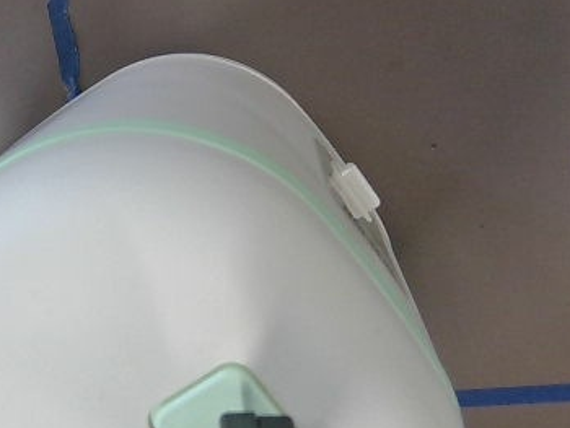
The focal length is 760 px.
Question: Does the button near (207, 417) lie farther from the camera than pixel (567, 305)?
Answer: No

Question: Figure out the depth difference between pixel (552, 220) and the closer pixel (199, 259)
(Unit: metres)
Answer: The distance from the camera to pixel (552, 220) minus the distance to pixel (199, 259) comes out to 0.181 metres.

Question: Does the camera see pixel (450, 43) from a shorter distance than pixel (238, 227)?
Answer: No

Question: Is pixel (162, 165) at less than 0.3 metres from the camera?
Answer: Yes

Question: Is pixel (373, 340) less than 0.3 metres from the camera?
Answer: Yes

